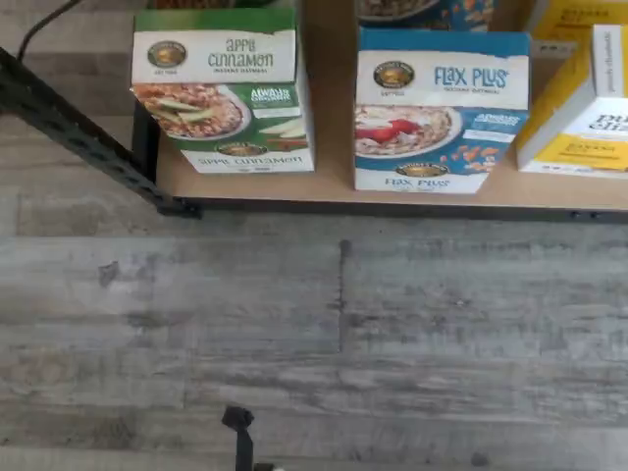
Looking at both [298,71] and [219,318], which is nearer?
[298,71]

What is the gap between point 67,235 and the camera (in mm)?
725

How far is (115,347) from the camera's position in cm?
70.0

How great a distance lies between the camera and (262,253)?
0.70m

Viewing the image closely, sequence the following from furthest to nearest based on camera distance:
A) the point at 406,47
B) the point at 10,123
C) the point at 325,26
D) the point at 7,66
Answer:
the point at 10,123, the point at 325,26, the point at 406,47, the point at 7,66

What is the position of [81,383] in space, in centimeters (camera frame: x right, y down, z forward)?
(-28.1, 16.0, 69.7)

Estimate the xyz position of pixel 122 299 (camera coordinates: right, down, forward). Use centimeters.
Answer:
(-23.9, 6.4, 70.8)

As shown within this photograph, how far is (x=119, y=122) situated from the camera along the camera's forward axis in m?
0.74

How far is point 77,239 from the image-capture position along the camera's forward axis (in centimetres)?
72.3

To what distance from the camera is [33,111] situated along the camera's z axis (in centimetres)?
40.2

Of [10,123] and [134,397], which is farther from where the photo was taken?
[10,123]

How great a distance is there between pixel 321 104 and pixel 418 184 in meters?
0.15

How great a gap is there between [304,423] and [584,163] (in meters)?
0.40

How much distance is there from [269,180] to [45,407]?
37.7 centimetres

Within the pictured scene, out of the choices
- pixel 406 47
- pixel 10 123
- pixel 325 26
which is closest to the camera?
pixel 406 47

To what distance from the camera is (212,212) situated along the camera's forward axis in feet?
2.35

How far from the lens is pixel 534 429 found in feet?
2.14

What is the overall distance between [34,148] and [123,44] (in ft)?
0.56

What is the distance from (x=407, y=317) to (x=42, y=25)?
0.56m

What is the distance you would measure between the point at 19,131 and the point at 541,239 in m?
0.65

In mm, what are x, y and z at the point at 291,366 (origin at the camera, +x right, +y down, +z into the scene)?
(-35, 138, 680)

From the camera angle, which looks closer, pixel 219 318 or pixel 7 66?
pixel 7 66

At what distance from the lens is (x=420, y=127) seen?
1.501 ft
